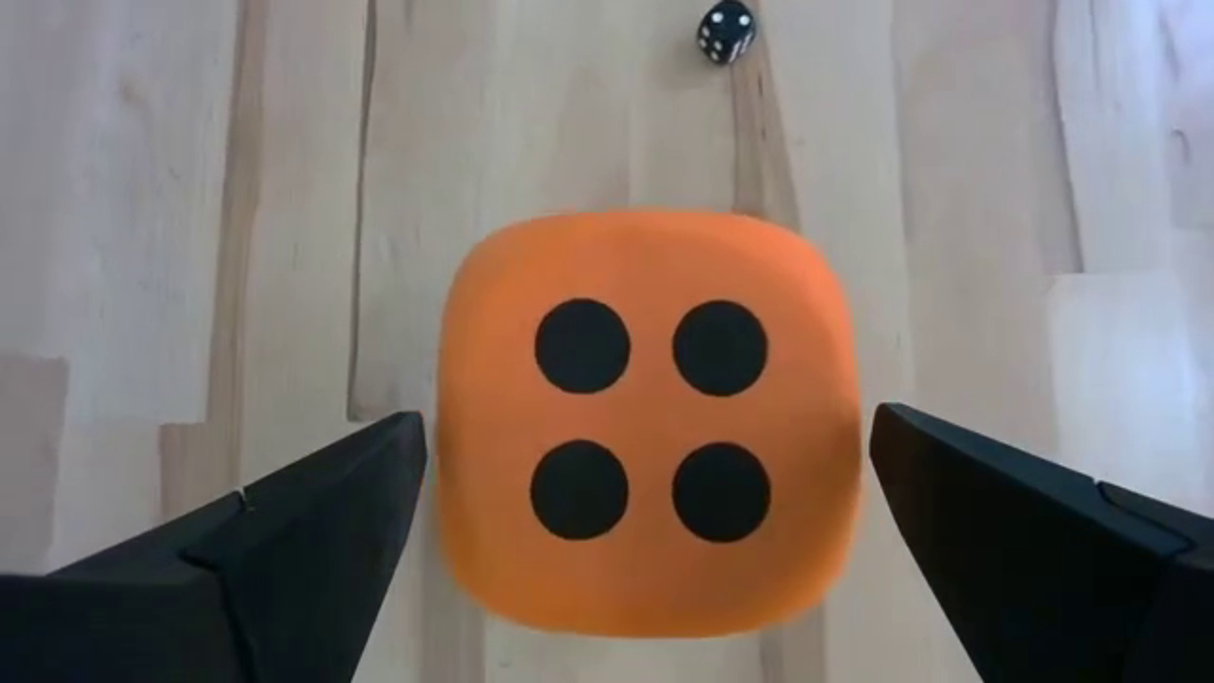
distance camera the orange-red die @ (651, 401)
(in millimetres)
~109 mm.
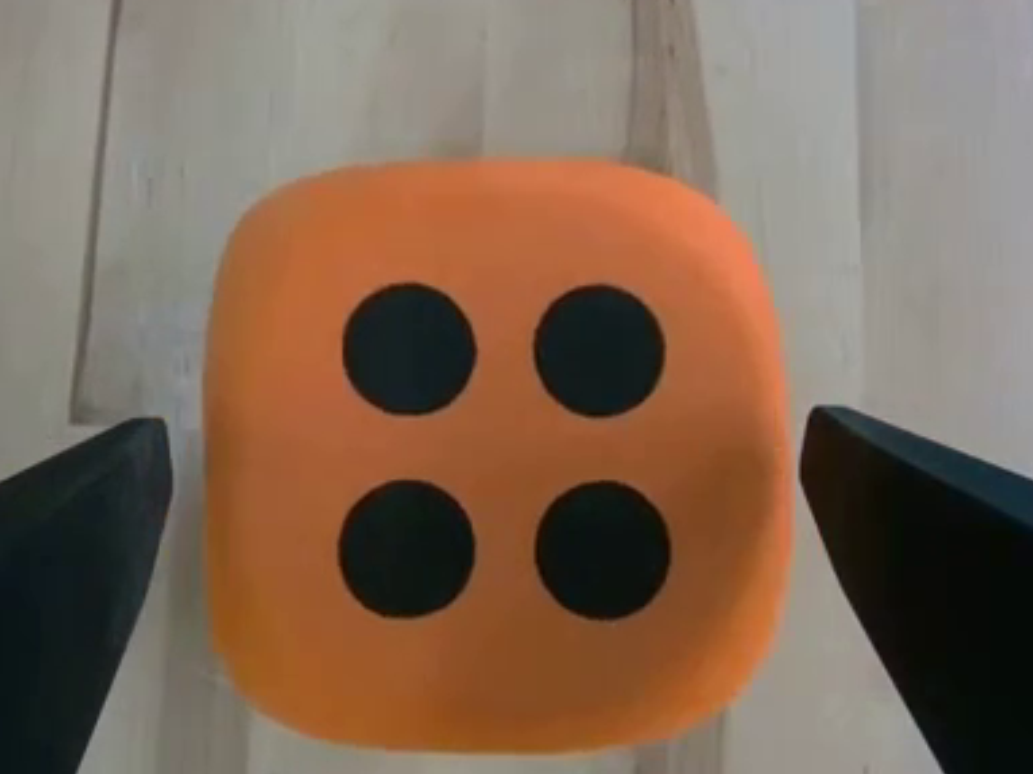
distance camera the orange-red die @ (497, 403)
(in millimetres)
~113 mm.
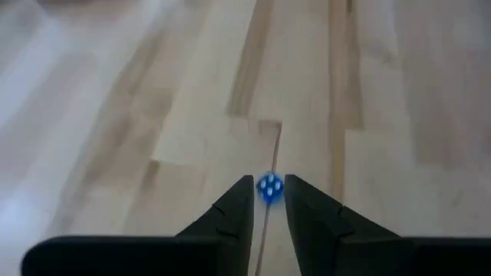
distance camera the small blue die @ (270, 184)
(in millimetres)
~155 mm.
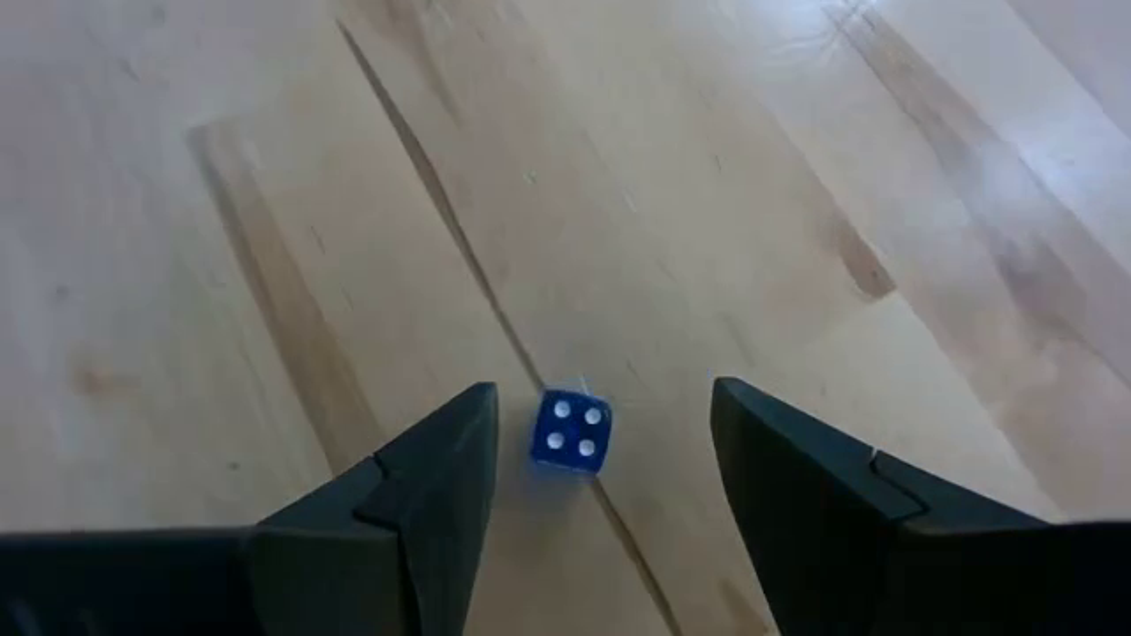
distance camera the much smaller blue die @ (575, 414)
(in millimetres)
~108 mm.
